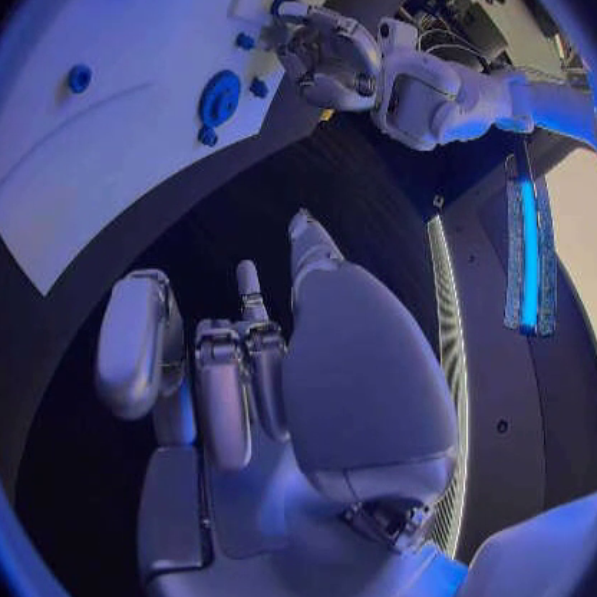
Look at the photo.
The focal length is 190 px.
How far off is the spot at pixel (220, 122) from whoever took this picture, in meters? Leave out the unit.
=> 0.196
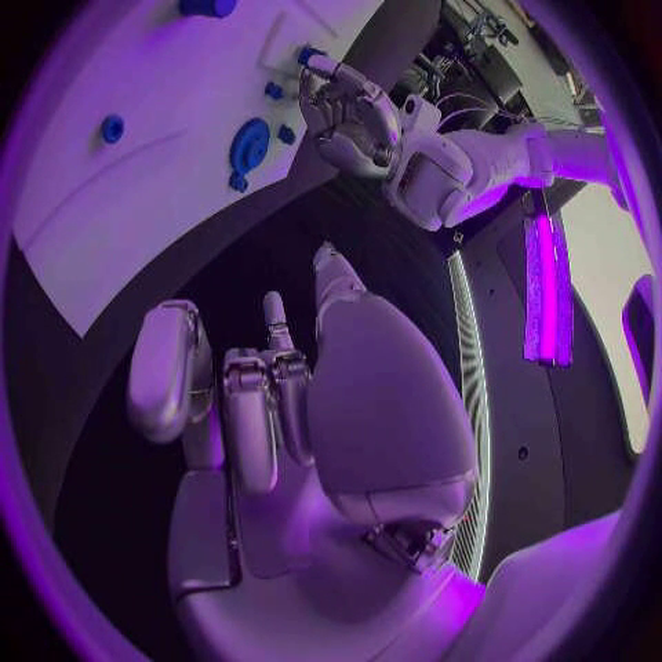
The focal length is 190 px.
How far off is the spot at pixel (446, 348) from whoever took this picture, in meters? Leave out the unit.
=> 1.479
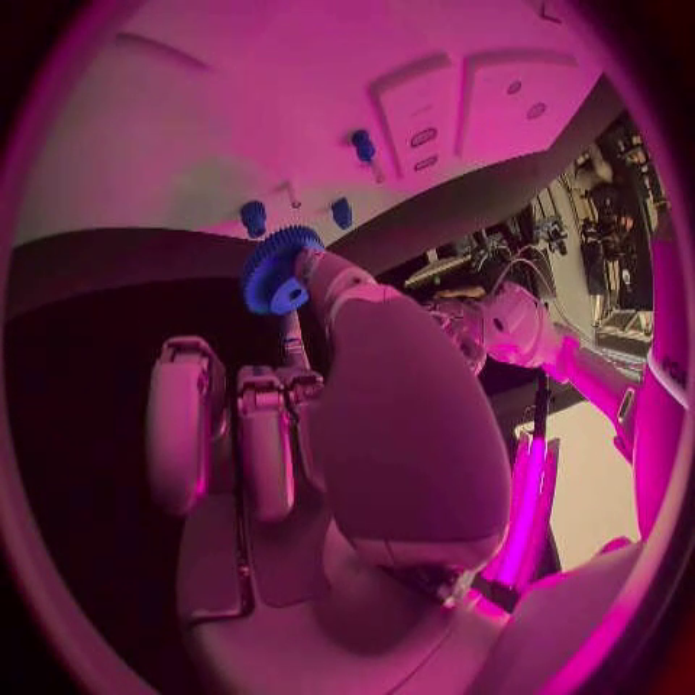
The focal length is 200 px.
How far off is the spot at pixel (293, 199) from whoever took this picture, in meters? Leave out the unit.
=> 0.141
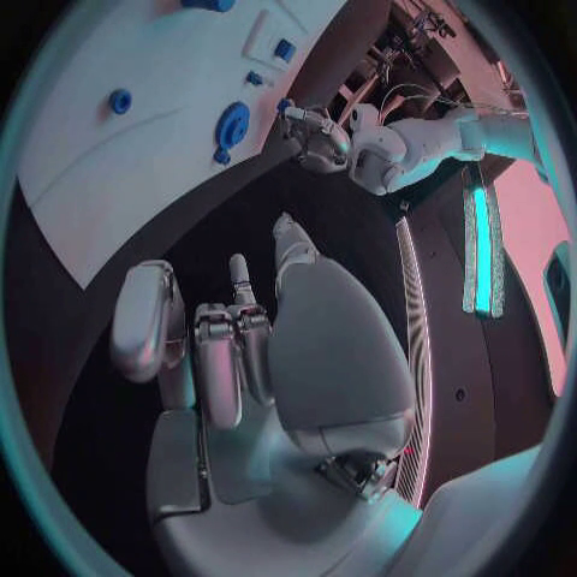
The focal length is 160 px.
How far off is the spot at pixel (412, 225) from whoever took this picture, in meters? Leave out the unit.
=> 2.084
